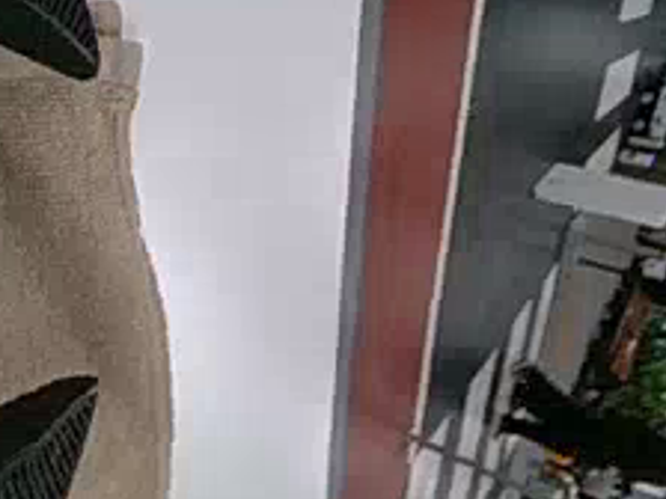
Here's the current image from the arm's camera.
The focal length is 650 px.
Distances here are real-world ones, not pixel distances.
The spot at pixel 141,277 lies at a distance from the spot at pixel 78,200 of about 2 inches.
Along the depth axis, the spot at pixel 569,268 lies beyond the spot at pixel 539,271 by 44 inches.
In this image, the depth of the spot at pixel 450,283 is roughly 140 inches.
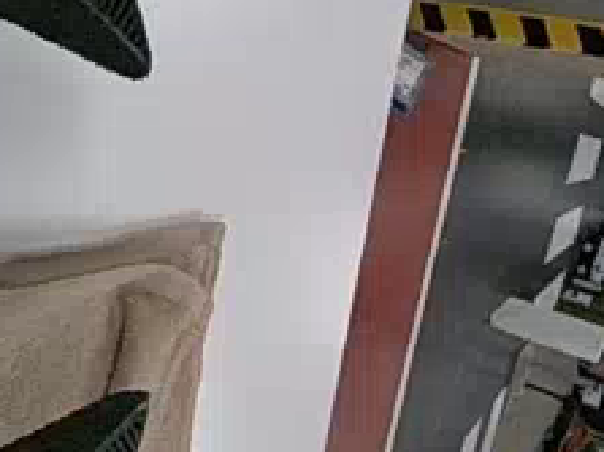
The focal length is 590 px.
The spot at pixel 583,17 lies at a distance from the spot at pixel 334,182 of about 66 inches.
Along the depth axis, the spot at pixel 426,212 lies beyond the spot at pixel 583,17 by 44 inches.
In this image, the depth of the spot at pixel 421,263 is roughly 119 inches.
